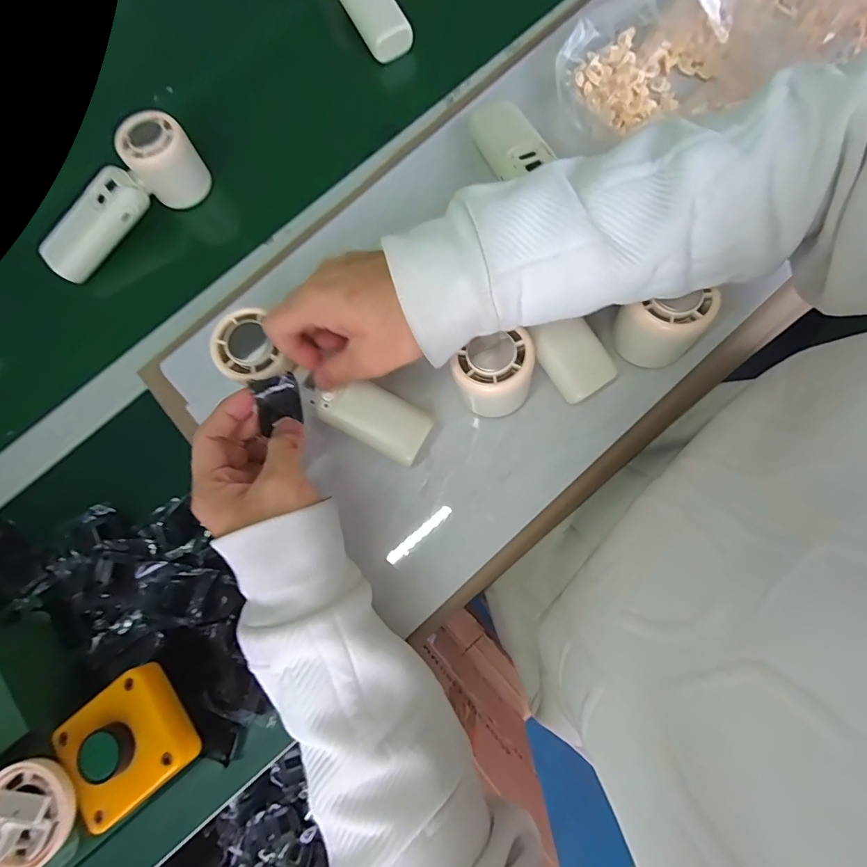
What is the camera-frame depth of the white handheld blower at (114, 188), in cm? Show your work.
Edge pixels: (38, 252), (193, 145)
Actual size across the line of sight ≈ 17.0 cm
Size in the image = sqrt((193 - 38)^2 + (252 - 145)^2) = 188 px
Focal length ≈ 450 px
Depth = focal length * actual size / size in the image = 450 * 17.0 / 188 = 40.7 cm
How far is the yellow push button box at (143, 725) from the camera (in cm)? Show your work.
Edge pixels: (77, 808), (188, 716)
Actual size across the line of sight ≈ 9.2 cm
Size in the image = sqrt((188 - 77)^2 + (808 - 716)^2) = 144 px
Depth = focal length * actual size / size in the image = 450 * 9.2 / 144 = 28.8 cm
